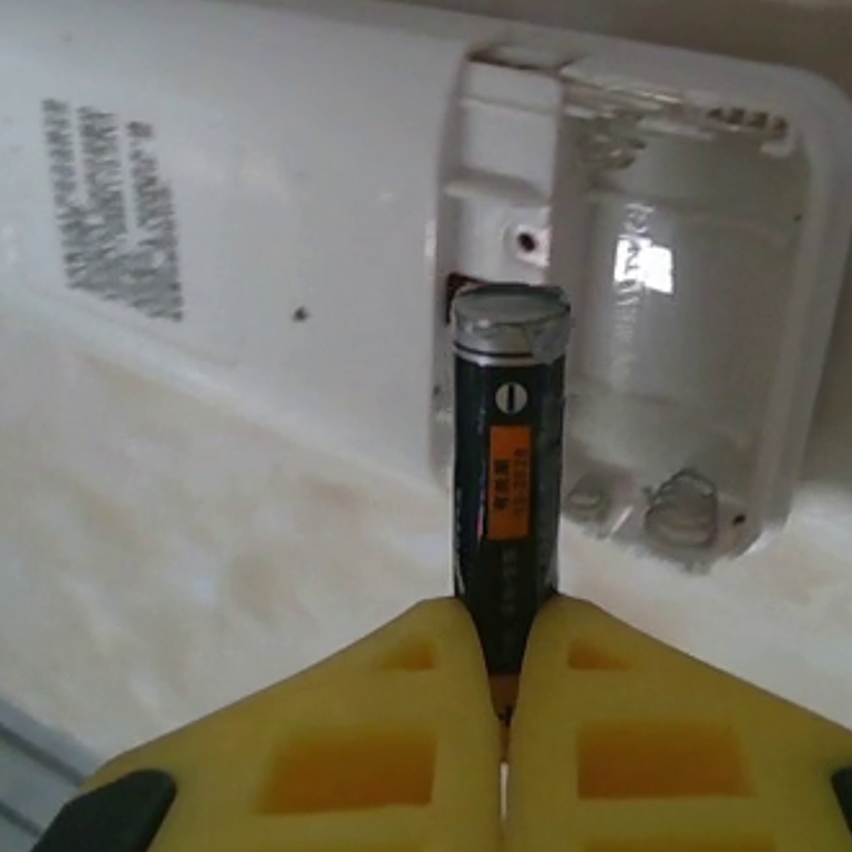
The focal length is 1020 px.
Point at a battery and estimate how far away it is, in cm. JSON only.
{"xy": [507, 324], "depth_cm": 8.2}
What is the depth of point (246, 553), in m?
0.16
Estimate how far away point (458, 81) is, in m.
0.10
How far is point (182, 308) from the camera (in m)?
0.12
